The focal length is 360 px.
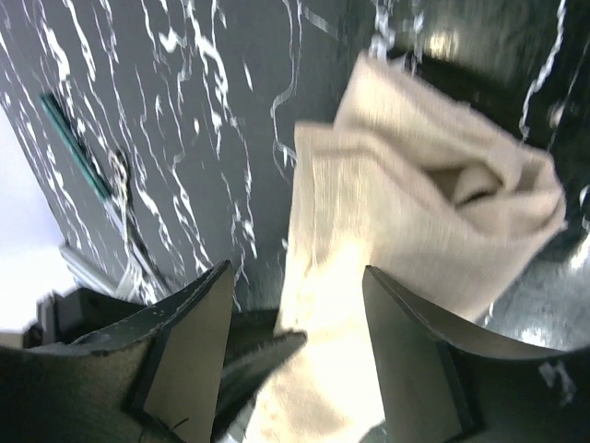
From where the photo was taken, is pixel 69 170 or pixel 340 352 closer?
pixel 340 352

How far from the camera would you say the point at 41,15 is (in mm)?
281

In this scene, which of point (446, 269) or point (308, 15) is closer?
point (446, 269)

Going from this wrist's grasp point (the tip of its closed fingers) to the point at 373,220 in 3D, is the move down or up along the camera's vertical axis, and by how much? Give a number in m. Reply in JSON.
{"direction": "up", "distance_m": 0.021}

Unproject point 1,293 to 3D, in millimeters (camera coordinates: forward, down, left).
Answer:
(591, 112, 492)

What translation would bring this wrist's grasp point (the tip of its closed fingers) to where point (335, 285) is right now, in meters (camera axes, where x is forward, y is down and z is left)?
(0.008, 0.007, -0.018)

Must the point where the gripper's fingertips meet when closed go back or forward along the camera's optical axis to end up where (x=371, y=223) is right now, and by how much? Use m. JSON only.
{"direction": "back", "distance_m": 0.023}

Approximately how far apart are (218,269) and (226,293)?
10 mm

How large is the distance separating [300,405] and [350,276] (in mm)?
108

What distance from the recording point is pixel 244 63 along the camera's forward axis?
17.4 cm

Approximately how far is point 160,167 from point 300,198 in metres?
0.176

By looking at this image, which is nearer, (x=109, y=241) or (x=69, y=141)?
(x=69, y=141)

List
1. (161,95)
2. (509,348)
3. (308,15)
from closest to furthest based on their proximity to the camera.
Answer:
1. (509,348)
2. (308,15)
3. (161,95)

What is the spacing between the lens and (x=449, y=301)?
0.120 meters

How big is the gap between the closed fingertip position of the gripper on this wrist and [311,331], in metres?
0.063

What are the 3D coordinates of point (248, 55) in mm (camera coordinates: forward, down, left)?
(170, -80, 24)

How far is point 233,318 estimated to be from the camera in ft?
0.653

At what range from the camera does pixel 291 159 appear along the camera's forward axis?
0.183 m

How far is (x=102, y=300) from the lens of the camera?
0.546 ft

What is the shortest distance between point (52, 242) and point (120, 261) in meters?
0.277

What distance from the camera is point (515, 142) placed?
11.7cm

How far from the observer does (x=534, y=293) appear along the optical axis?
136mm

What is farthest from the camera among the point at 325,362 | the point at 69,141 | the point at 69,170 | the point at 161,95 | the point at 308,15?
the point at 69,170

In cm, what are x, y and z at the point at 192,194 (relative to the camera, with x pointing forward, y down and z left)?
(26.1, -2.2, 7.7)

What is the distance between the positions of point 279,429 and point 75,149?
0.318 meters

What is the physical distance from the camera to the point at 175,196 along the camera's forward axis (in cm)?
27.8

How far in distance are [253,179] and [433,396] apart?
0.160 meters
